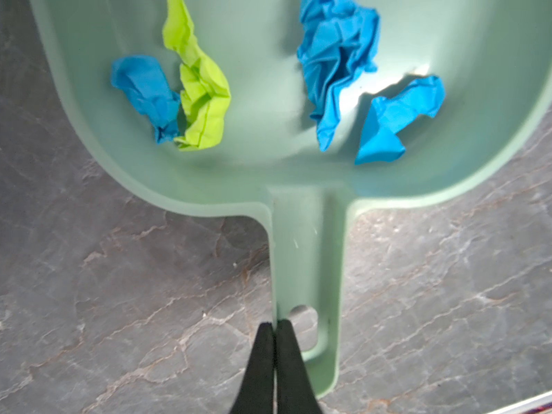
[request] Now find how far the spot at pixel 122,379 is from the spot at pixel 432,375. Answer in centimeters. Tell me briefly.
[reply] That's roughly 18.7 cm.
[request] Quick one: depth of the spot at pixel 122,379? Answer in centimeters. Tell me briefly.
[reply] I'd estimate 13.8 cm.
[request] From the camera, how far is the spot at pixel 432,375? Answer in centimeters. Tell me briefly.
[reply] Around 14.5 cm.
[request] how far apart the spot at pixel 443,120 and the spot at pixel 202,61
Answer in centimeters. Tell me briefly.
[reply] That's roughly 9.9 cm.
